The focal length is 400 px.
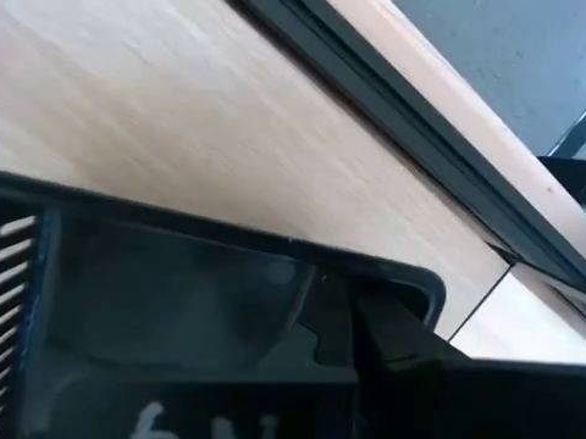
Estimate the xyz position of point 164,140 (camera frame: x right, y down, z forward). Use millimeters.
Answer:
(-40, -25, 125)

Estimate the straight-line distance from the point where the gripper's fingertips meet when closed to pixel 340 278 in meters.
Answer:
0.01

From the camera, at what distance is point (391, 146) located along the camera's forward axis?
0.475 ft

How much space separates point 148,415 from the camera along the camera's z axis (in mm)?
36

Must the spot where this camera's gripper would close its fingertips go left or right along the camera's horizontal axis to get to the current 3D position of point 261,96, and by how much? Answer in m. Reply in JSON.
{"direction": "left", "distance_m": 0.023}

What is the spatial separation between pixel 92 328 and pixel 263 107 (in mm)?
95

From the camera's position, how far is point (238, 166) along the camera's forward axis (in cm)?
13.2

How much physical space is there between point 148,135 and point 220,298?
0.196 feet

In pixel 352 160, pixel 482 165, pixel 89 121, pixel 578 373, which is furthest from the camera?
pixel 482 165

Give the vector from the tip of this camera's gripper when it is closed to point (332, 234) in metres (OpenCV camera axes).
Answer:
(0.002, -0.013, 0.038)

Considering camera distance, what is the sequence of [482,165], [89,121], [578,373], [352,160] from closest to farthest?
[578,373] < [89,121] < [352,160] < [482,165]

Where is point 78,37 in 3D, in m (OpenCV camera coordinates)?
(-0.061, -0.052, 0.113)

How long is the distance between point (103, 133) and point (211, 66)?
39 mm

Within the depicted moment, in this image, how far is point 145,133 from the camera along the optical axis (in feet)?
0.40

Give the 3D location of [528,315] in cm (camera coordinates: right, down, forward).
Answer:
(13.7, 5.6, 22.5)

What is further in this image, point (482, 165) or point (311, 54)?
point (482, 165)

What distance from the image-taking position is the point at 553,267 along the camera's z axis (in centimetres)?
20.8

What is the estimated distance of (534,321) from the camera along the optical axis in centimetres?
22.7

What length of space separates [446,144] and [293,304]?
8.9cm

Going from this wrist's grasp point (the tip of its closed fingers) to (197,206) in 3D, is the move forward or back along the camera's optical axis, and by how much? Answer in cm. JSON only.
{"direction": "forward", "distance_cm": 2.4}

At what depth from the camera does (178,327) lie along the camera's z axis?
142mm

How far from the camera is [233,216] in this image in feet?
0.45

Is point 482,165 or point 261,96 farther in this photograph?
point 482,165

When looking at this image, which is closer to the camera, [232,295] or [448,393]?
[448,393]

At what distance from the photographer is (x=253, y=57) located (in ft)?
0.41

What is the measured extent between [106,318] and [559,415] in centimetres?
13.5

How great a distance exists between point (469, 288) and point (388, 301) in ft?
0.42
